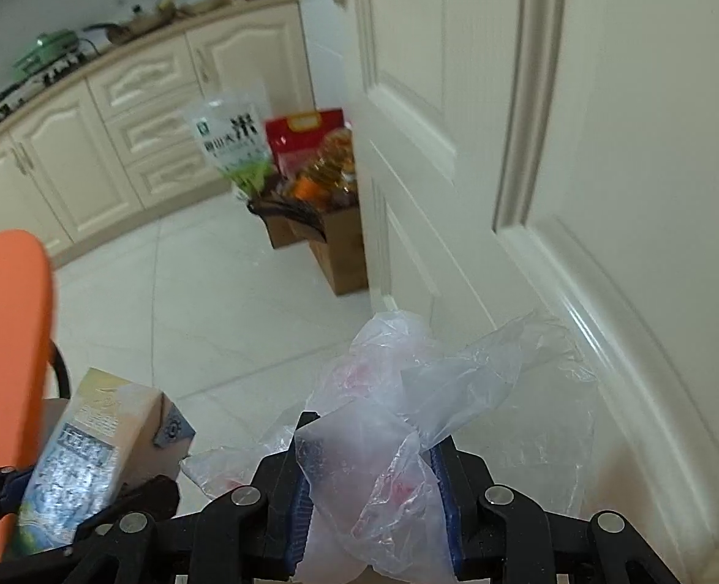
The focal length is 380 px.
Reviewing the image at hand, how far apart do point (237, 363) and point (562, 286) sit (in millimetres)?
957

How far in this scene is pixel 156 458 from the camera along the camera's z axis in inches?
5.61

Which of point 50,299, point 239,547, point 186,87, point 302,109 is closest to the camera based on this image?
point 239,547

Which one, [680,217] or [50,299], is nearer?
[680,217]

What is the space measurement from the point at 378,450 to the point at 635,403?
14.4cm

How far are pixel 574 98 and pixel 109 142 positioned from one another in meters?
1.608

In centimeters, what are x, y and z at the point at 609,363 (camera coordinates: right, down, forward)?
(13.3, 3.5, 16.6)

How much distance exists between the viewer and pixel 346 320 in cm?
107.2

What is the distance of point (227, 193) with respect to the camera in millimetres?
1571

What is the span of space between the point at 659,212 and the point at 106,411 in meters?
0.254

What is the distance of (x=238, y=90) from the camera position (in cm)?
123.8

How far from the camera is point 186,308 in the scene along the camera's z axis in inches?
45.88

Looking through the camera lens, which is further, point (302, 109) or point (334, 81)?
point (302, 109)

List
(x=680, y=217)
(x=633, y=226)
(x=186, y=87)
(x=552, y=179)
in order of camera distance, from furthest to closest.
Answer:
(x=186, y=87)
(x=552, y=179)
(x=633, y=226)
(x=680, y=217)

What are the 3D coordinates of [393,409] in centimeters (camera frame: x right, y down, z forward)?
(1.0, 3.6, 11.0)

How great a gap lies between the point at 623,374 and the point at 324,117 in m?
1.118

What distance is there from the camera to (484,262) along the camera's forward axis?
0.281 m

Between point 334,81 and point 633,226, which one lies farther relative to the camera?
point 334,81

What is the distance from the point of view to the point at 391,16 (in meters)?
0.310

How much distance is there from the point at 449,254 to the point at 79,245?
1.787 metres

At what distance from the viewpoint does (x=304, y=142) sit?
1106 mm

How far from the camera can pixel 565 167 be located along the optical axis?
17.5cm

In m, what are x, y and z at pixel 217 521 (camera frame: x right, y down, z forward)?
(-0.030, 0.046, 0.063)
